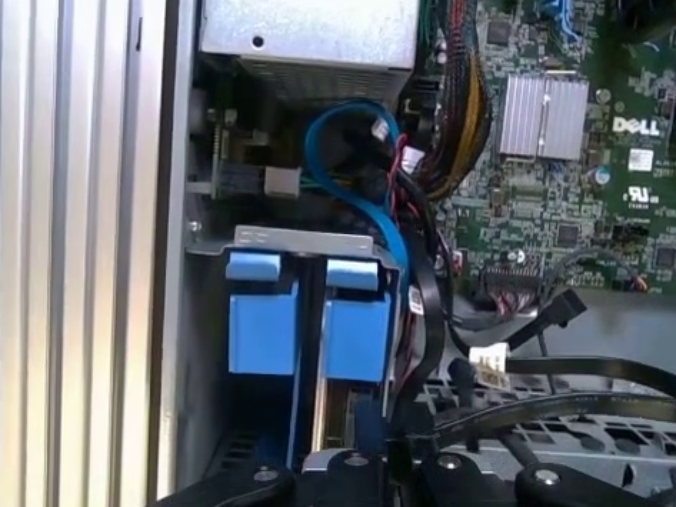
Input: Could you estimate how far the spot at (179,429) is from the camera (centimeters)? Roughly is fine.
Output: 19 centimeters
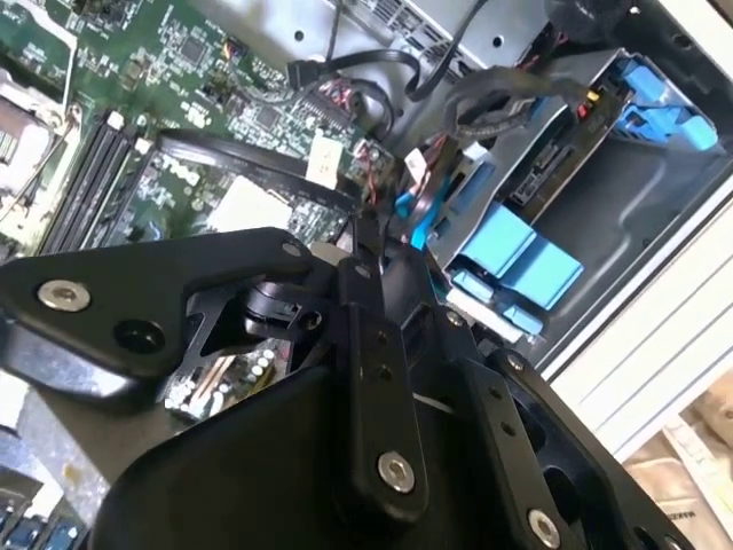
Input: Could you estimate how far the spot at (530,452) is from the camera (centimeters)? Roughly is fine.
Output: 8 centimeters
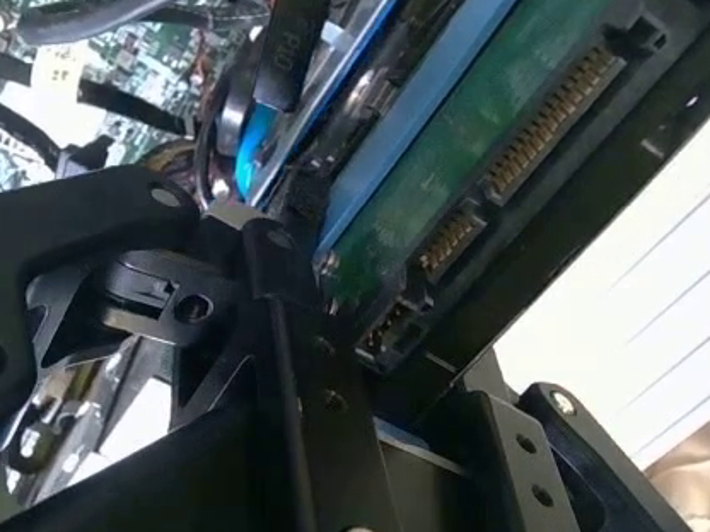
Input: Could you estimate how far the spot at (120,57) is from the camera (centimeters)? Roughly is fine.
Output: 30 centimeters
